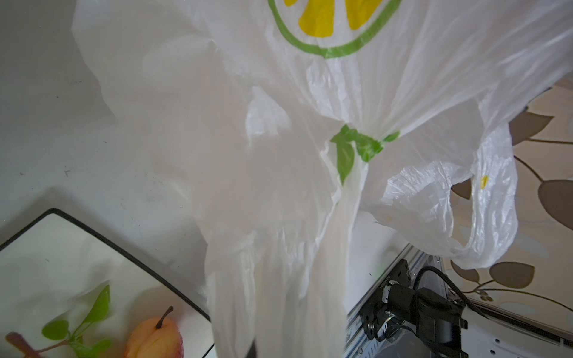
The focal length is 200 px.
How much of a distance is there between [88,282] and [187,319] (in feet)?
0.351

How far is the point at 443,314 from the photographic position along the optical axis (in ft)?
1.166

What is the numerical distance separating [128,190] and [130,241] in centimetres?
5.1

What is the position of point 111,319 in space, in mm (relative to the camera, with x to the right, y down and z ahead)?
(-176, 133, 200)

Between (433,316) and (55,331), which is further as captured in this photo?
(433,316)

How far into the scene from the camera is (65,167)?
0.631ft

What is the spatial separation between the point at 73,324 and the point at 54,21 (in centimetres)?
26.8

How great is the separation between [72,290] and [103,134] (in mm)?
143

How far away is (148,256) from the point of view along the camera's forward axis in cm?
22.5

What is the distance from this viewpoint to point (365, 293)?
43.6cm

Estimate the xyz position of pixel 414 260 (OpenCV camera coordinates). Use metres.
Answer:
(0.356, 0.213, 0.553)

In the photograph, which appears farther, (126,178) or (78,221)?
(126,178)

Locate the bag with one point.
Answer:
(279,154)

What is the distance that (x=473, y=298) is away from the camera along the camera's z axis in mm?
629

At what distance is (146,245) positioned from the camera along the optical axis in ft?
0.738

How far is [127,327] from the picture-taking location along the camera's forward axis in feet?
0.678

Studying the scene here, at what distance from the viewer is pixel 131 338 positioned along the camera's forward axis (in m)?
0.191

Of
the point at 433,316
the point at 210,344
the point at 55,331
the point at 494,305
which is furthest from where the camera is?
the point at 494,305
